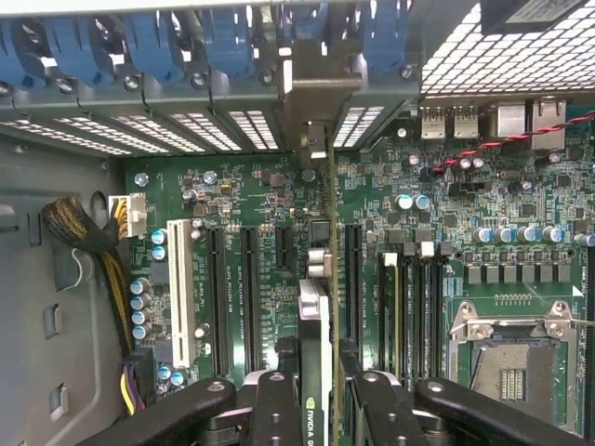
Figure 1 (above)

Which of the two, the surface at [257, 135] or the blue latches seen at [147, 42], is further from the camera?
The surface at [257, 135].
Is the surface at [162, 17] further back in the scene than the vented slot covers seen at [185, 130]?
No.
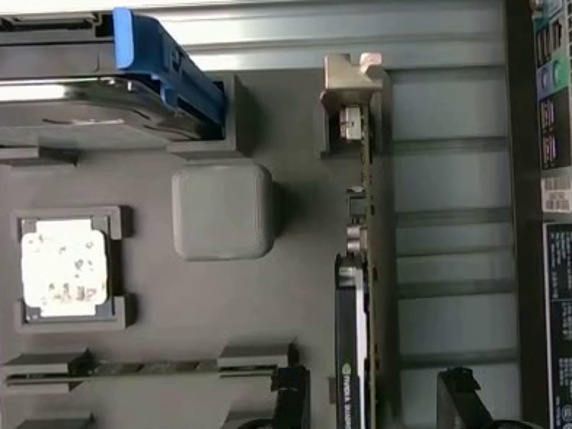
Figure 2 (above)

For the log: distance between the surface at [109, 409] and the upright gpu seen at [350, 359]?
15.5 cm.
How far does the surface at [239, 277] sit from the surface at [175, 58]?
15.3 cm.
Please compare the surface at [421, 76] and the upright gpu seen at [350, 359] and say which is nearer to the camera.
The upright gpu seen at [350, 359].
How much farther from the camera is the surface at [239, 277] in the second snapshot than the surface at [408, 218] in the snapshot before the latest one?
9.9 cm.
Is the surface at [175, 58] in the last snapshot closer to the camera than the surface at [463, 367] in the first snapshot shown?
Yes.
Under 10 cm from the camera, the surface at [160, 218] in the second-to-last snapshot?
No.
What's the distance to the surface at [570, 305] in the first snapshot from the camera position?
21.7 cm.
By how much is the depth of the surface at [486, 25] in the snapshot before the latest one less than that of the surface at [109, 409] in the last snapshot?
23.4 cm.
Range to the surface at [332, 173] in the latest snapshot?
31.1 cm.
